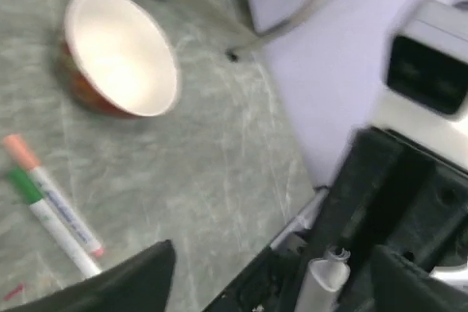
the marker pen at pixel (14, 144) left/right of gripper: left
axial distance tip to the marker pen at pixel (14, 144): 14.6 cm
tool tip to the bowl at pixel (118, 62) along axis: 27.9 cm
range to the green cap at pixel (23, 184) from gripper tips: 25.8 cm
